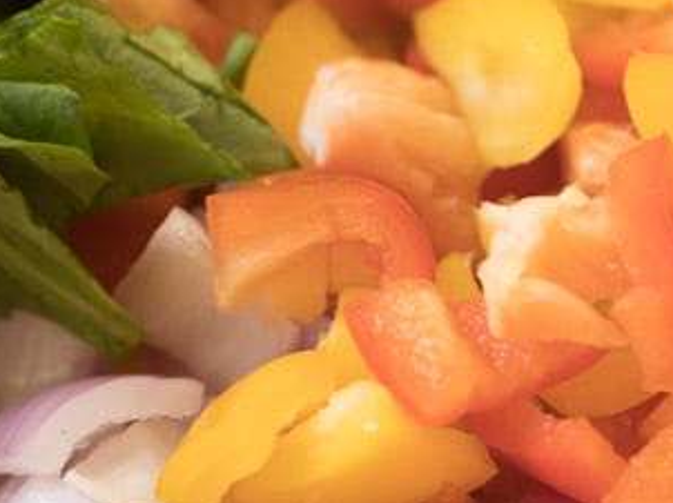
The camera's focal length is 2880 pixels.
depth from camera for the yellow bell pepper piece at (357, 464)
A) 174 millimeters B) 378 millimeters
B
